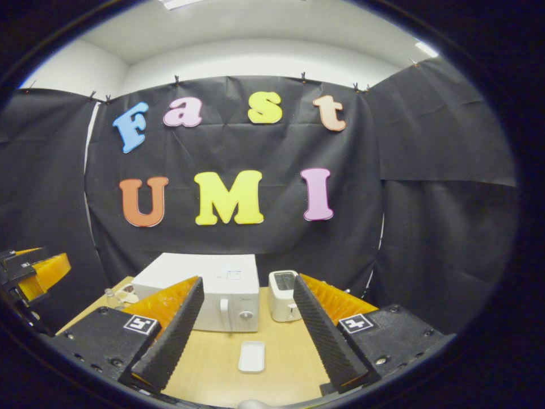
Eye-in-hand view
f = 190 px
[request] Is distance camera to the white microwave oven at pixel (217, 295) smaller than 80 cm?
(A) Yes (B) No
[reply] (A) Yes
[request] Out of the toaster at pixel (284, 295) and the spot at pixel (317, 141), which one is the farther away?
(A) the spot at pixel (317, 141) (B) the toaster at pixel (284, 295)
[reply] (A) the spot at pixel (317, 141)
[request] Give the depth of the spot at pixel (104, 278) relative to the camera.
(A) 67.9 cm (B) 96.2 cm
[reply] (A) 67.9 cm
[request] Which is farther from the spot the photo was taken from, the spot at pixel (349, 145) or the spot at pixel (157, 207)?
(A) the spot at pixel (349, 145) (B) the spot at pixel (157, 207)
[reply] (A) the spot at pixel (349, 145)
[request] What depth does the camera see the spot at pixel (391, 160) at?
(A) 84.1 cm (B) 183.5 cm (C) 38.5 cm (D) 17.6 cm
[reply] (A) 84.1 cm
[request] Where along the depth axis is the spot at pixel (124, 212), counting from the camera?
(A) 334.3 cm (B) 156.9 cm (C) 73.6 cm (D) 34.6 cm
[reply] (C) 73.6 cm
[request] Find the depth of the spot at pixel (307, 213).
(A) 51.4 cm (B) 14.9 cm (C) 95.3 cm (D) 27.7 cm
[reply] (C) 95.3 cm
